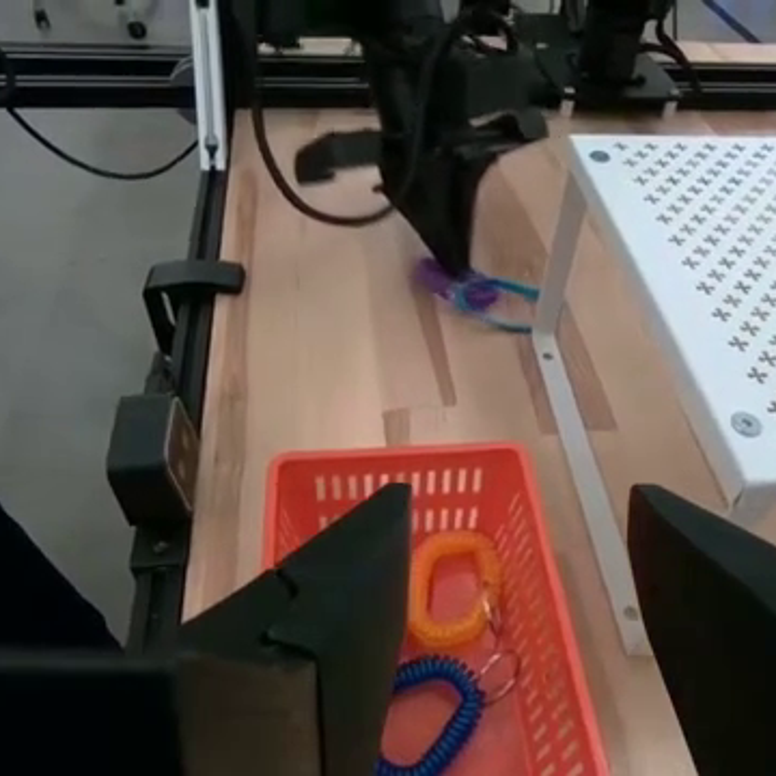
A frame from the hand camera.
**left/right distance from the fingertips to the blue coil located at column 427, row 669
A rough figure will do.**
About 2cm left.

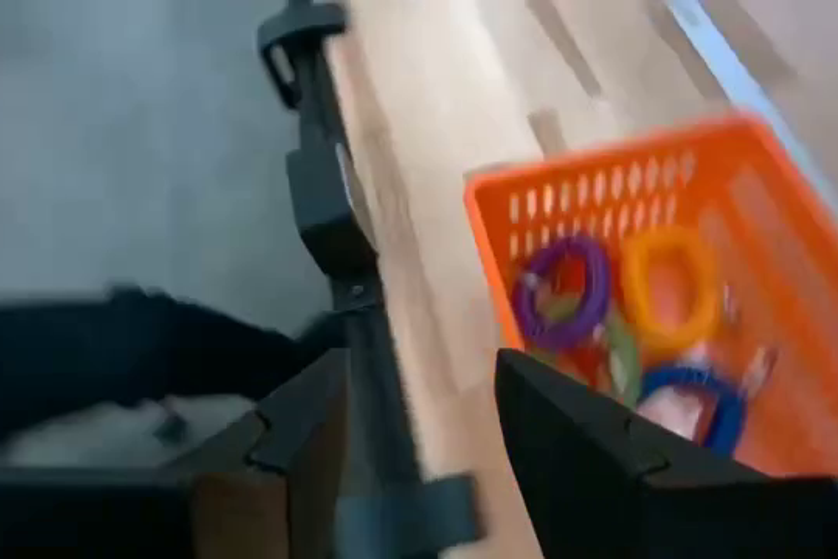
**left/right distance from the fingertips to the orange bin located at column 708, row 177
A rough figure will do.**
About 12cm right.

